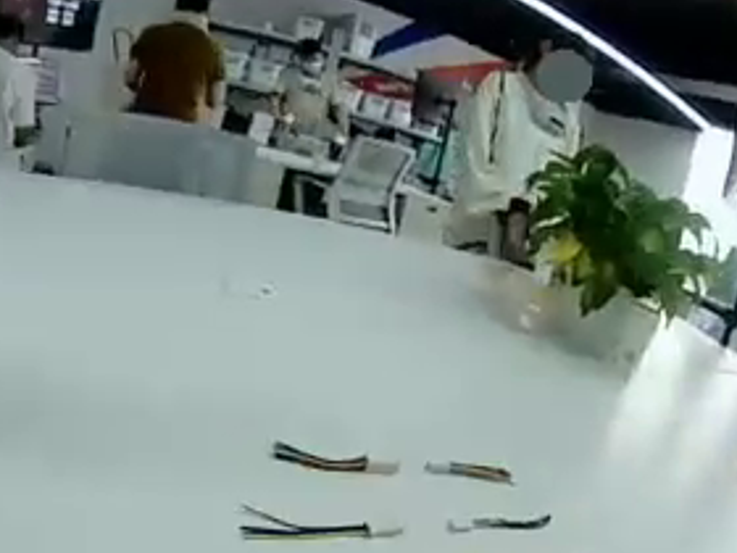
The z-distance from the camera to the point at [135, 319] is 47.7 cm.
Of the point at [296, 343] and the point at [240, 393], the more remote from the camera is the point at [296, 343].
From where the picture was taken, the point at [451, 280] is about 108.1 cm away.
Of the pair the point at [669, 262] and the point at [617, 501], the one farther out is the point at [669, 262].
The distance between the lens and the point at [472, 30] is 594.1 cm.
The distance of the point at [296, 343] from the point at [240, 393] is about 13.4 cm.
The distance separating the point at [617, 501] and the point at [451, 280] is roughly 67.7 cm.
